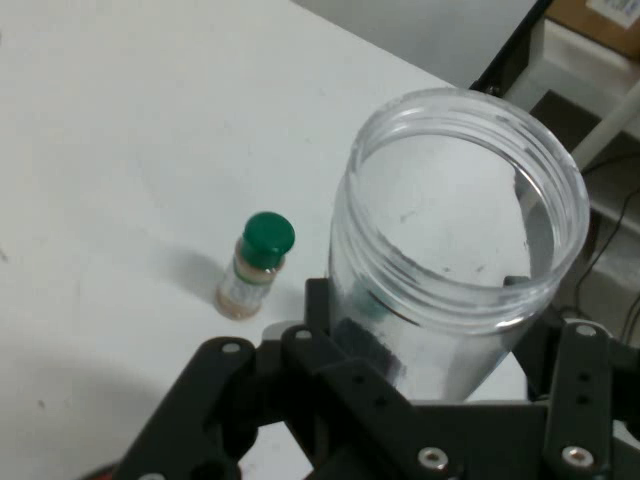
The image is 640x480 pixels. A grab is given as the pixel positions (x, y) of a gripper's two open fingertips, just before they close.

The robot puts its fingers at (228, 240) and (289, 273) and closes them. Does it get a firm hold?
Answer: Yes

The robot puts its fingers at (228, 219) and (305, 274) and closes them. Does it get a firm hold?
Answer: Yes

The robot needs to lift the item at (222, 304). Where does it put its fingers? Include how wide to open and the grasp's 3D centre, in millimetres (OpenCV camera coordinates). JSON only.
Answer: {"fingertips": [[224, 236], [296, 273]], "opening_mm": 59, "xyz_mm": [-44, 11, 445]}

